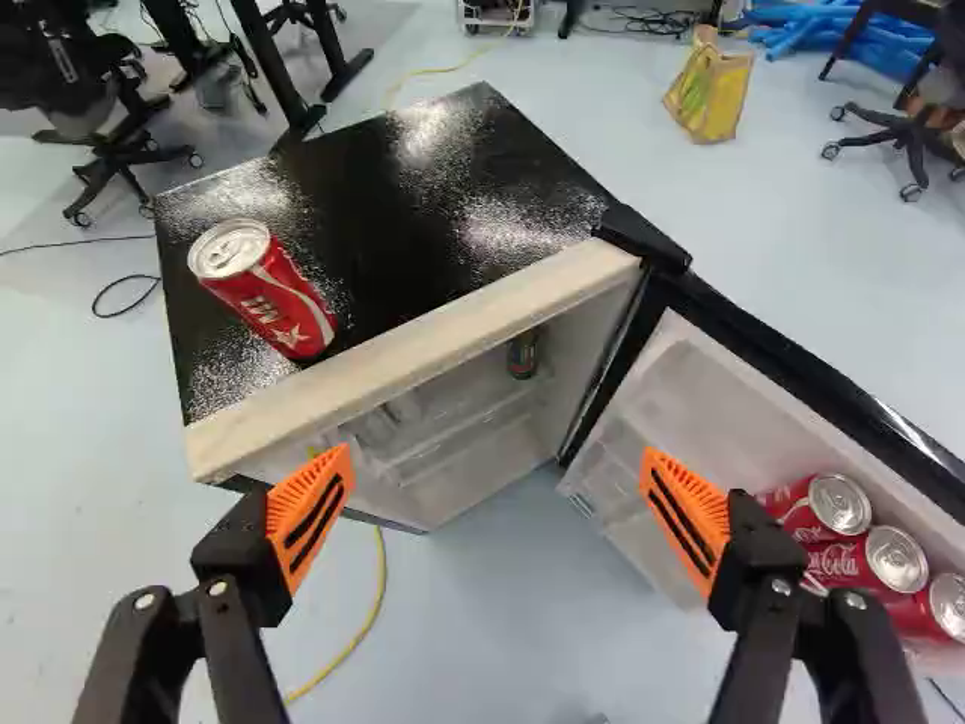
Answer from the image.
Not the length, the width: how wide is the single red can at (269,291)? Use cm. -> ~5.8 cm
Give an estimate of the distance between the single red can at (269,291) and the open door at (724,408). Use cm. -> ~44.1 cm
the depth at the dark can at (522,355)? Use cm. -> ~65.6 cm
